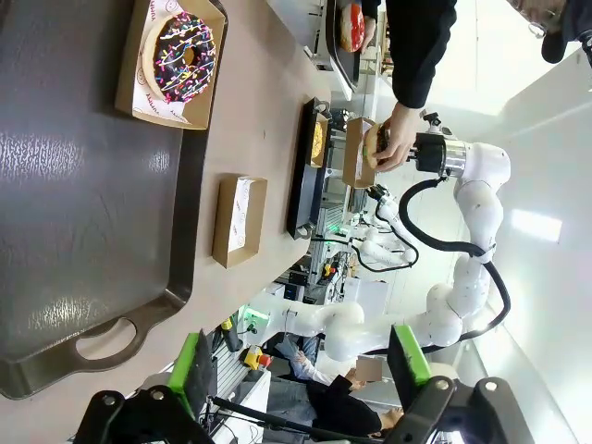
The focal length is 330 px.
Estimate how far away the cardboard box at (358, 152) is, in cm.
66.0
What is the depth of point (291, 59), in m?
0.682
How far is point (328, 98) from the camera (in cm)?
108.7
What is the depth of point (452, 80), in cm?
383.8
